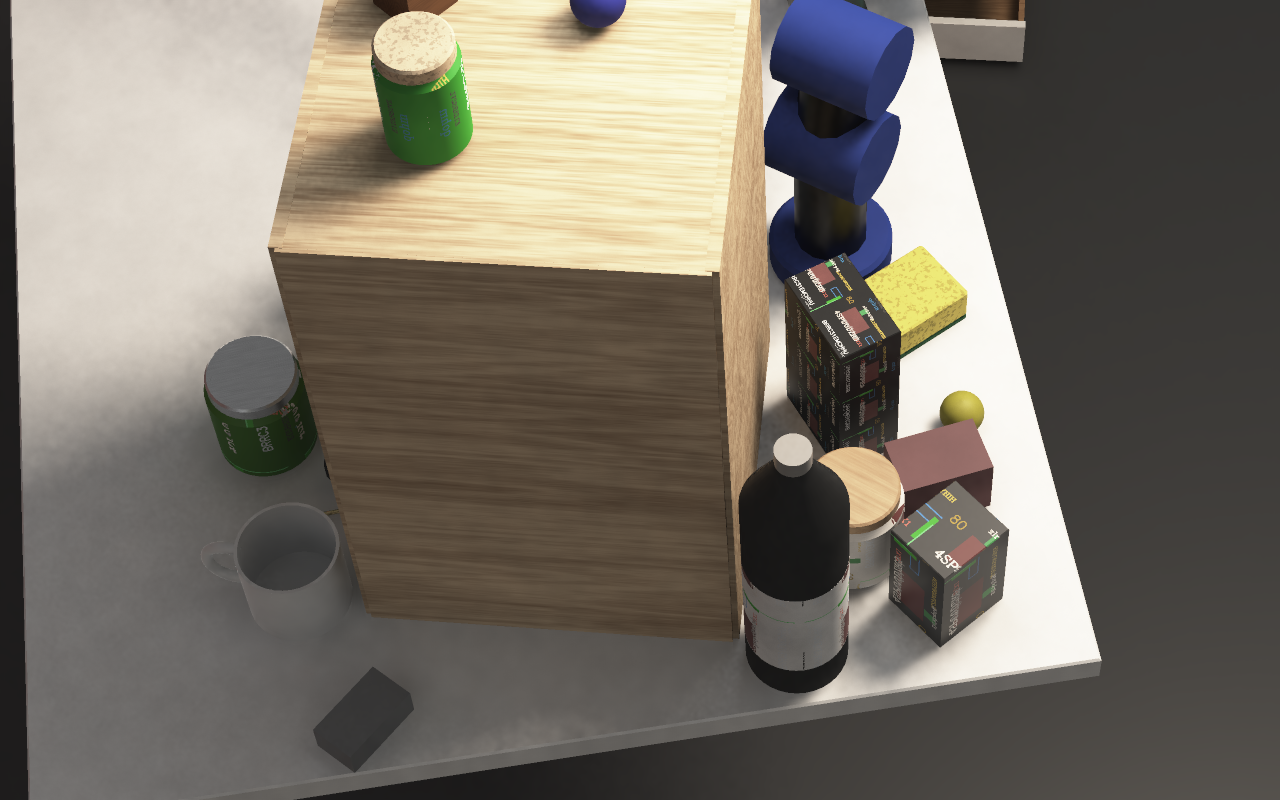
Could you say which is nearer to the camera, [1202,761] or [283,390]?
[283,390]

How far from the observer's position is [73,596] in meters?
2.51

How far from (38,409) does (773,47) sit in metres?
0.76

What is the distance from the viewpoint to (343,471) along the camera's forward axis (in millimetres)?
2283

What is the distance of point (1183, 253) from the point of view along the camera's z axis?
3811mm

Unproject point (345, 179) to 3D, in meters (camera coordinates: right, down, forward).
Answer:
(-0.215, -0.161, 2.077)

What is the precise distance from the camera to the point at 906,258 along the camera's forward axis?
2.61 m

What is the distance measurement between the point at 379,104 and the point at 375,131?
0.06 meters

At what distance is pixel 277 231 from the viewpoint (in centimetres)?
205.3

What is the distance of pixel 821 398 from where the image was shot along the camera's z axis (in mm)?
2486

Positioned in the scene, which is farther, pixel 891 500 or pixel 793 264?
pixel 793 264

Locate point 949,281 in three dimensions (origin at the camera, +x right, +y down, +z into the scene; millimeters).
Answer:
(282, -108, 2597)

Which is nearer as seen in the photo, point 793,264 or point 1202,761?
point 793,264

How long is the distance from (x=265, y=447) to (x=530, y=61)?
55.0 centimetres

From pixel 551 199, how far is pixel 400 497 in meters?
0.36

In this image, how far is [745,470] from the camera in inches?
94.41

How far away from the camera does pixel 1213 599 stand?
11.525 feet

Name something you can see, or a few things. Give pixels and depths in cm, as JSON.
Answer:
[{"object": "jar", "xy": [259, 406], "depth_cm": 248.1}, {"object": "block", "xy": [941, 463], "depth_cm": 246.0}]
